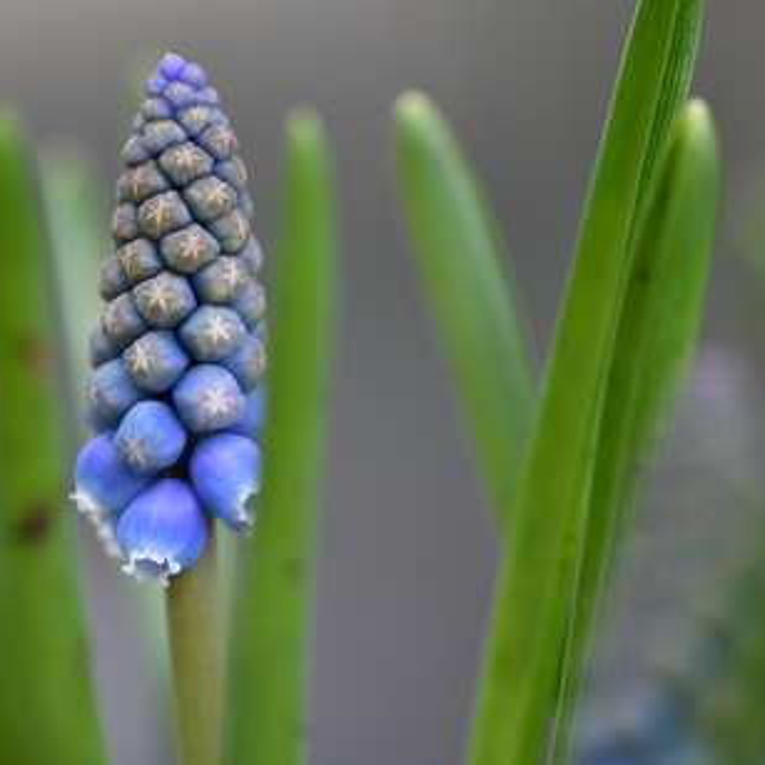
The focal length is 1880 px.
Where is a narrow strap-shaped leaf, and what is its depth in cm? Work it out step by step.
Location: (469, 292)
Edge pixels: (414, 93), (504, 527)
Apparent span = sqrt((504 - 414)^2 + (527 - 93)^2) = 443 px
Physical span: about 3.1 cm
Depth = focal length * physical span / apparent span = 1880 * 3.1 / 443 = 13.2 cm
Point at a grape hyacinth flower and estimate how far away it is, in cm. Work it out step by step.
Location: (178, 337)
Edge pixels: (163, 581), (188, 63)
Apparent span = sqrt((188 - 163)^2 + (581 - 63)^2) = 519 px
Physical span: about 2.8 cm
Depth = focal length * physical span / apparent span = 1880 * 2.8 / 519 = 10.1 cm
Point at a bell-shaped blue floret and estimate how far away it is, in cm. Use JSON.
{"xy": [163, 532], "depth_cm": 10.1}
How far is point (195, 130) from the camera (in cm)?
10.1
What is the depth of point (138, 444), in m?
0.102
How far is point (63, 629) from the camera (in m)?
0.103
